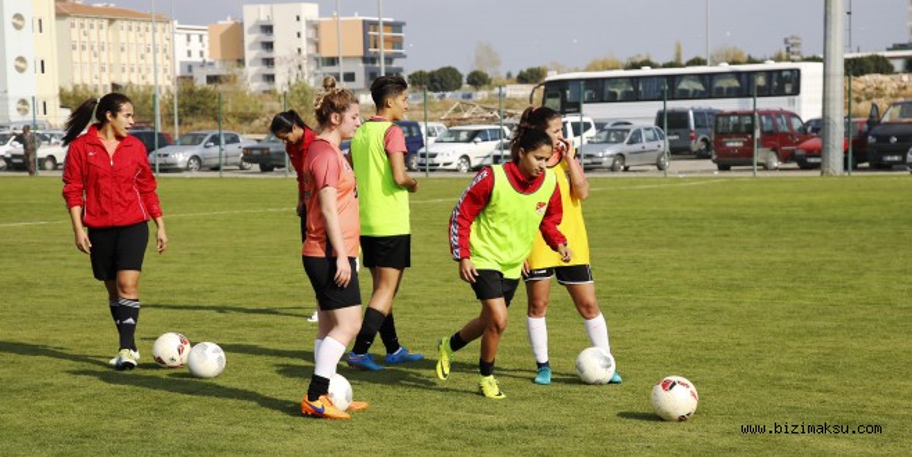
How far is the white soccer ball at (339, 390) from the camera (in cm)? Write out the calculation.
Opposite edges: (340, 374), (340, 410)
Physical size ~ 20.7 cm
Size in the image = 410 - 374 = 36 px
Focal length ~ 1310 px
Distance from the camera = focal length * physical size / size in the image = 1310 * 20.7 / 36 = 753.2 cm
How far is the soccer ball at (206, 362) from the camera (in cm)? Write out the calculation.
Opposite edges: (186, 360), (226, 360)
Physical size ~ 26.5 cm
Size in the image = 226 - 186 = 40 px
Distance from the camera = focal length * physical size / size in the image = 1310 * 26.5 / 40 = 867.9 cm
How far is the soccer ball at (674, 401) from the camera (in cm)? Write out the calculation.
Opposite edges: (650, 398), (699, 398)
Physical size ~ 27.3 cm
Size in the image = 699 - 650 = 49 px
Distance from the camera = focal length * physical size / size in the image = 1310 * 27.3 / 49 = 729.9 cm
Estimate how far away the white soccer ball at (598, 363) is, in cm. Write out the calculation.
Opposite edges: (575, 365), (615, 365)
Physical size ~ 25.5 cm
Size in the image = 615 - 575 = 40 px
Distance from the camera = focal length * physical size / size in the image = 1310 * 25.5 / 40 = 835.1 cm
